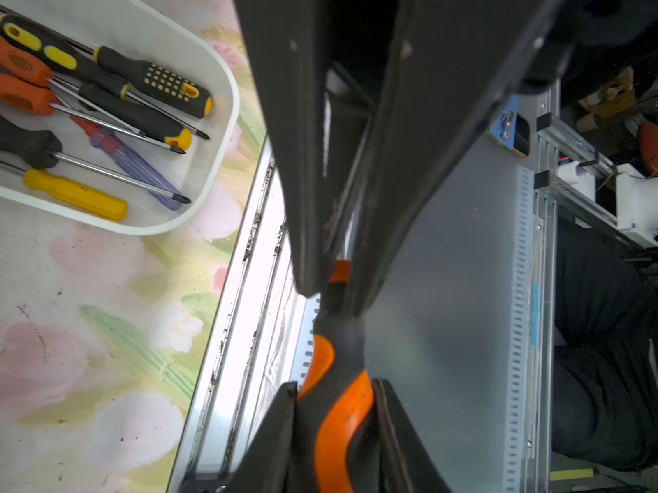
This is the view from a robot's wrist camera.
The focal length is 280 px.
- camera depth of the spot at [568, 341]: 692 millimetres.
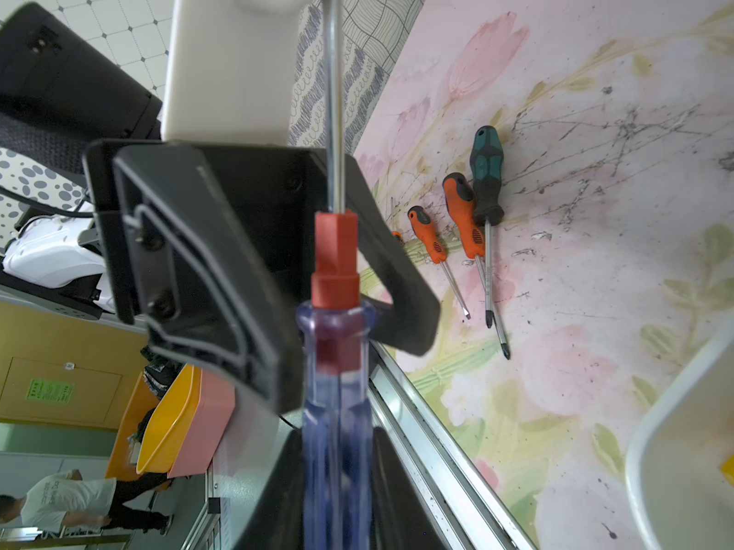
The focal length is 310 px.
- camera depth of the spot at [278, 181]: 124 millimetres.
